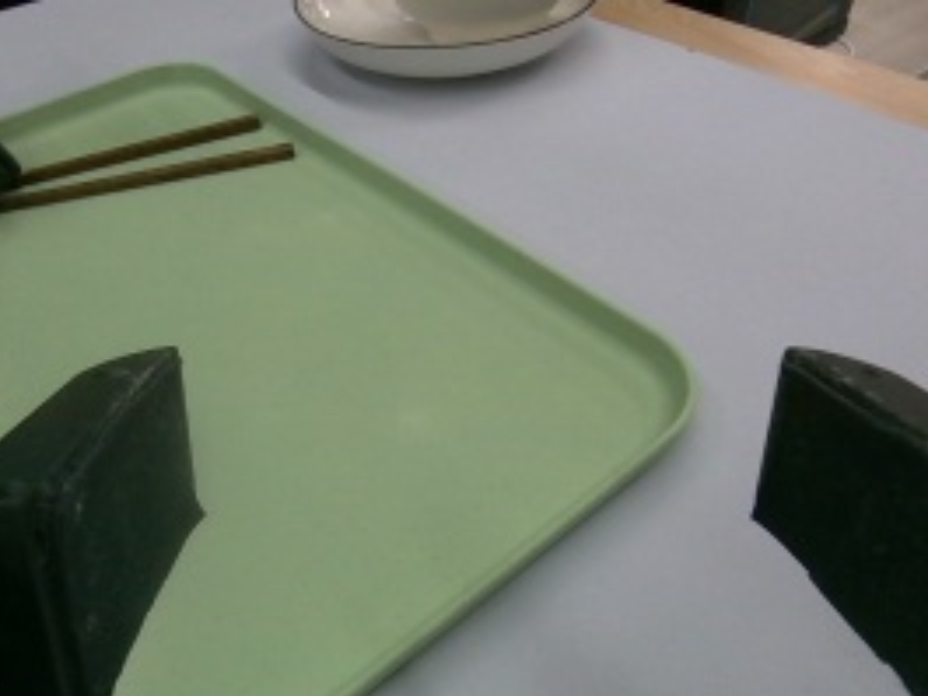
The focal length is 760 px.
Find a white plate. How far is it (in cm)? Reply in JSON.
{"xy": [467, 54], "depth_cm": 40.3}
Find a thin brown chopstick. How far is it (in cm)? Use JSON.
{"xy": [232, 127], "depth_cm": 39.4}
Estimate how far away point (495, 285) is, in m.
0.297
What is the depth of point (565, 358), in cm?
26.7
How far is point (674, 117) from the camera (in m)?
0.387
